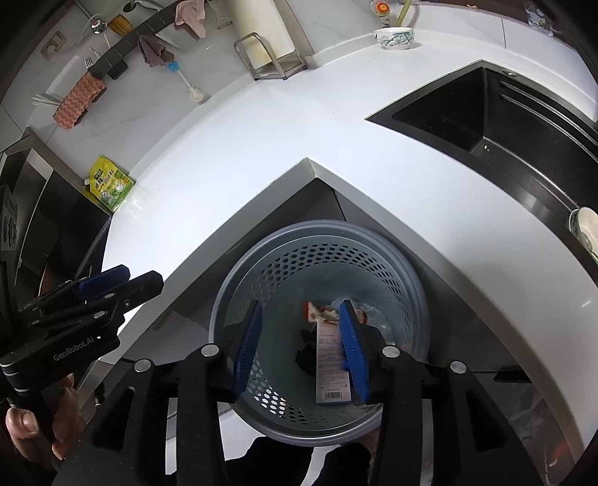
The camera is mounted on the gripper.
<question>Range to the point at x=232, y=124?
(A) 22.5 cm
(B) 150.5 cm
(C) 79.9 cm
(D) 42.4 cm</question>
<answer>(D)</answer>
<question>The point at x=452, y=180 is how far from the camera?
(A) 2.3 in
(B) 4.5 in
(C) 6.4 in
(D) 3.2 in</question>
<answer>(C)</answer>
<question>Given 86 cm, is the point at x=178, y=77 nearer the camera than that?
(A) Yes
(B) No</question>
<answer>(A)</answer>
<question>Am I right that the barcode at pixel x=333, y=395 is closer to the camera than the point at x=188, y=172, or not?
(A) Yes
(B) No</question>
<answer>(A)</answer>
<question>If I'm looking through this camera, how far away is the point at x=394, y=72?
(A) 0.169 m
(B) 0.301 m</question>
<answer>(B)</answer>
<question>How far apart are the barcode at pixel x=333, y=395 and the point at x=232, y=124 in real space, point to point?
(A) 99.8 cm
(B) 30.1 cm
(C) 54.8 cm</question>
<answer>(C)</answer>
